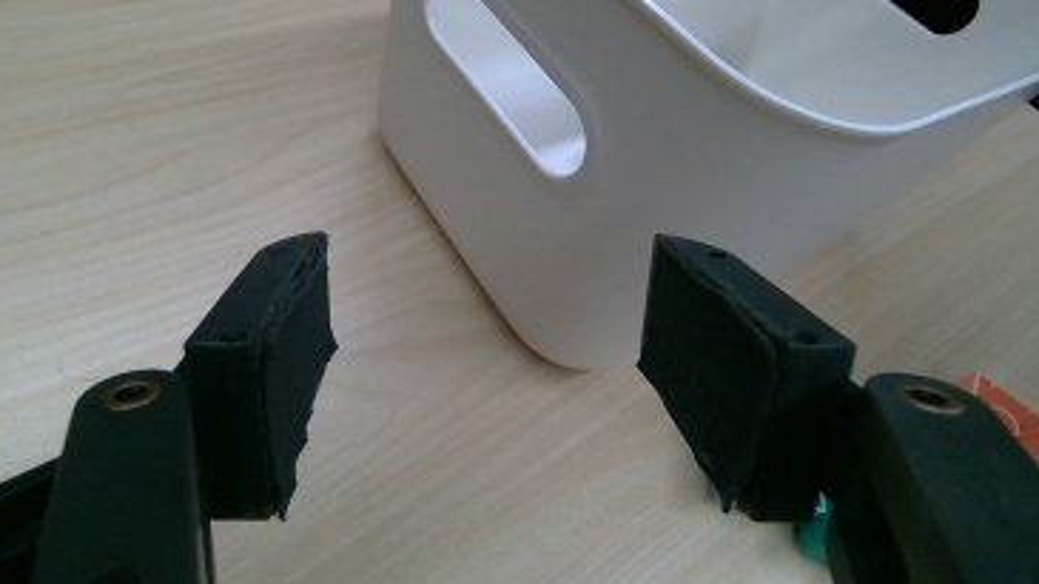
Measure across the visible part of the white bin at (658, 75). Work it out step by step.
Actual size ≈ 20.4 cm
Opposite edges: (385, 138), (972, 138)
Size in pixels = 972 − 385 = 587 px
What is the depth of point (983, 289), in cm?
34.0
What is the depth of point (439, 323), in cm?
25.0
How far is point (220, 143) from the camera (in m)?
0.277
